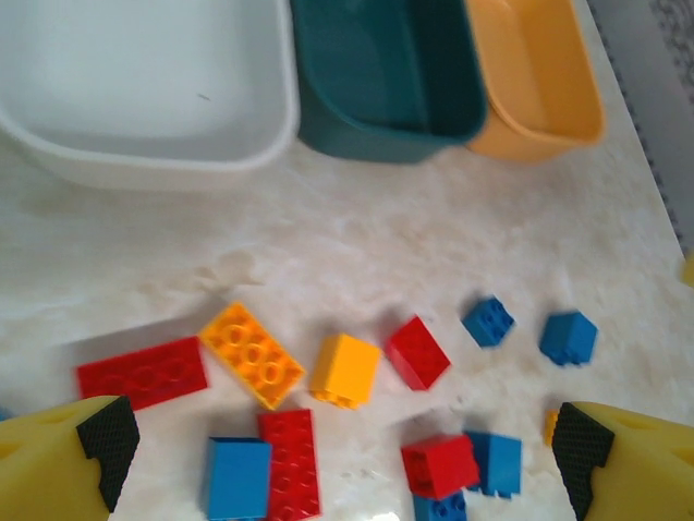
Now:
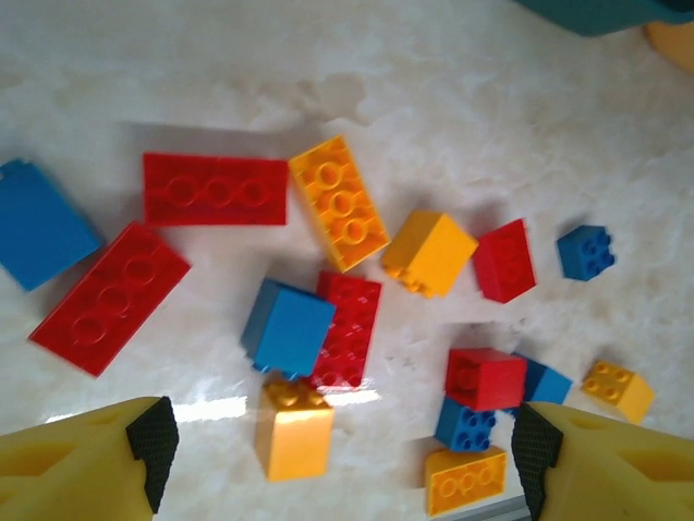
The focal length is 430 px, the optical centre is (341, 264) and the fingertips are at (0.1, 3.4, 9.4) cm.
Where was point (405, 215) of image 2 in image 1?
[318, 343]
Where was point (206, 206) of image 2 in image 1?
[136, 393]
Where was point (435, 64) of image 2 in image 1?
[304, 221]
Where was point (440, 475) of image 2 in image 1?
out of view
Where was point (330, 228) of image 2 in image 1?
[250, 377]
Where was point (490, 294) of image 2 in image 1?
[416, 386]
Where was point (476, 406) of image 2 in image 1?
[436, 495]
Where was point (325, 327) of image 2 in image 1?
[266, 465]
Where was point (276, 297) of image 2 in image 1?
[216, 452]
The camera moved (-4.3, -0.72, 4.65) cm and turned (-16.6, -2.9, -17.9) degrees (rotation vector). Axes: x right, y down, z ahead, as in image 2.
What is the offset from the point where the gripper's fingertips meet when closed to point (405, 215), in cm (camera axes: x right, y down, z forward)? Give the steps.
Match in image 1: (318, 343)
Lens distortion: small
Corrected for the turn = (318, 343) rotated by (16.6, 2.9, 17.9) degrees = (336, 212)
Parallax in x = 336 - 405 = -69 px
Pixels from centre = 336 - 341 = -5 px
Depth = (focal length · move right - pixels from centre · move ahead) / parallax = (430 · (-4.3) - (-5) · 4.65) / (-69) = (-1849 - (-23.25)) / (-69) = -1825.75 / (-69) = 26.5 cm
Right of the camera = (x - centre x) · depth / focal length = (405 - 341) · 26.5 / 430 = 3.9 cm
Down from the camera = (y - centre y) · depth / focal length = (215 - 264) · 26.5 / 430 = -3.0 cm
From the fingertips = (right, down, depth) - fingertips = (3.9, -3.0, 26.5) - (0.1, 3.4, 9.4) = (3.8, -6.4, 17.1) cm
Between the fingers? no
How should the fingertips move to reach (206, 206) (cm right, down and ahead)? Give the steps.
Match in image 1: (136, 393)
Lens distortion: small
Corrected for the turn = (136, 393) rotated by (16.6, 2.9, 17.9) degrees = (157, 203)
Parallax in x = 157 - 206 = -49 px
Pixels from centre = 157 - 341 = -184 px
Depth = (focal length · move right - pixels from centre · move ahead) / parallax = (430 · (-4.3) - (-184) · 4.65) / (-49) = (-1849 - (-855.6)) / (-49) = -993.4 / (-49) = 20.3 cm
Right of the camera = (x - centre x) · depth / focal length = (206 - 341) · 20.3 / 430 = -6.4 cm
Down from the camera = (y - centre y) · depth / focal length = (206 - 264) · 20.3 / 430 = -2.7 cm
From the fingertips = (right, down, depth) - fingertips = (-6.4, -2.7, 20.3) - (0.1, 3.4, 9.4) = (-6.5, -6.1, 10.9) cm
Between the fingers? no
